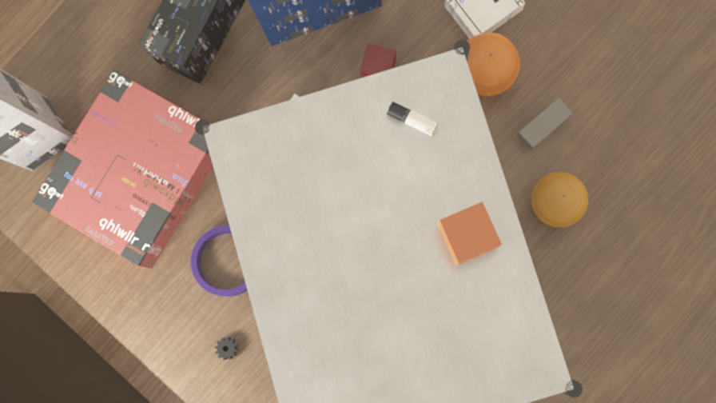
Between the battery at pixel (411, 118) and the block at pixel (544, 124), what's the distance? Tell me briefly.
About 34.0 centimeters.

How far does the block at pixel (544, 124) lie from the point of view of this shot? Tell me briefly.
Somewhere near 114.3 centimeters.

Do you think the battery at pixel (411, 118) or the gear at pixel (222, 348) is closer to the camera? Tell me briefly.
That's the battery.

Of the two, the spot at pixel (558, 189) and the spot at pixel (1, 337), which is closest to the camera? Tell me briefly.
The spot at pixel (558, 189), it seems.

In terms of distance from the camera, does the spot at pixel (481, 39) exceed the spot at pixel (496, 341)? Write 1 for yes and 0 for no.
1

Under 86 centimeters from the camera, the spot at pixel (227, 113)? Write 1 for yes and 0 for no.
0

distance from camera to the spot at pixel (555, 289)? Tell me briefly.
Roughly 113.6 centimeters from the viewpoint.

